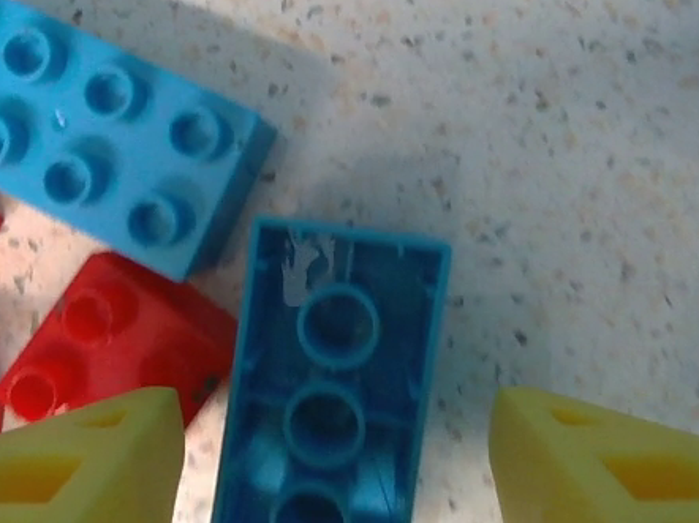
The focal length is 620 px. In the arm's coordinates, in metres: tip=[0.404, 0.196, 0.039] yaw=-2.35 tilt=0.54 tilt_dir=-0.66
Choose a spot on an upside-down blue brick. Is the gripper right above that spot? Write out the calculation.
Upside-down blue brick: at (332, 278)
Where the gripper would land: (336, 414)
Gap right in the image ≈ -0.001 m
Gap up in the image ≈ 0.021 m
Image right, in the arm's axes = (cos(yaw), sin(yaw)) = (cos(-2.35), sin(-2.35)) = (-0.703, -0.711)
Image up, in the arm's axes = (-sin(yaw), cos(yaw)) = (0.711, -0.703)
Move = gap right * image right + gap up * image up = -0.001 * (-0.703, -0.711) + 0.021 * (0.711, -0.703) = (0.016, -0.014) m
New position = tip + move = (0.404, 0.196) + (0.016, -0.014) = (0.420, 0.182) m
Length of the move = sqrt(0.016^2 + (-0.014)^2) = 0.021 m
Lined up (within 0.02 m)? 0.021 >= 0.02, so no
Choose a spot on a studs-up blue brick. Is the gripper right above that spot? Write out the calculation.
Studs-up blue brick: at (79, 127)
Where the gripper would land: (336, 414)
Gap right in the image ≈ -0.044 m
Gap up in the image ≈ 0.047 m
Image right, in the arm's axes = (cos(yaw), sin(yaw)) = (cos(-2.35), sin(-2.35)) = (-0.703, -0.711)
Image up, in the arm's axes = (-sin(yaw), cos(yaw)) = (0.711, -0.703)
Move = gap right * image right + gap up * image up = -0.044 * (-0.703, -0.711) + 0.047 * (0.711, -0.703) = (0.064, -0.002) m
New position = tip + move = (0.404, 0.196) + (0.064, -0.002) = (0.468, 0.194) m
Length of the move = sqrt(0.064^2 + (-0.002)^2) = 0.064 m
Lined up (within 0.02 m)? 0.064 >= 0.02, so no
